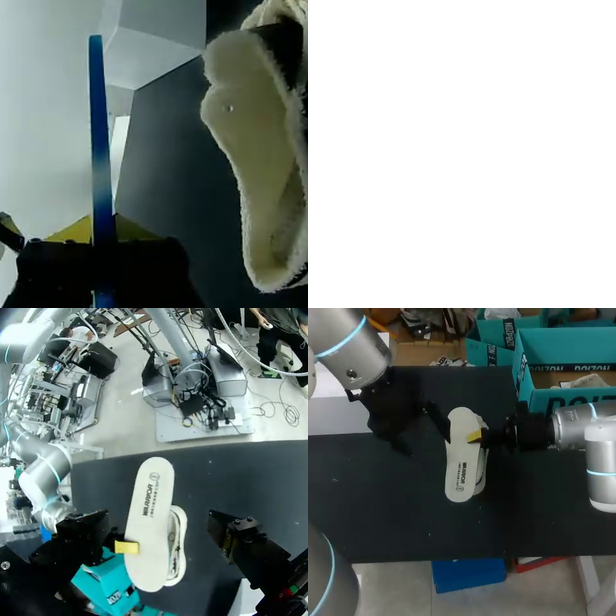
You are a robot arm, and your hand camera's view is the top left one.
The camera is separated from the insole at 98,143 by 4.4 in.
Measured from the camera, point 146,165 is 21.2 in away.
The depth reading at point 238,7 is 10.8 in.
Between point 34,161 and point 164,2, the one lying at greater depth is point 34,161.
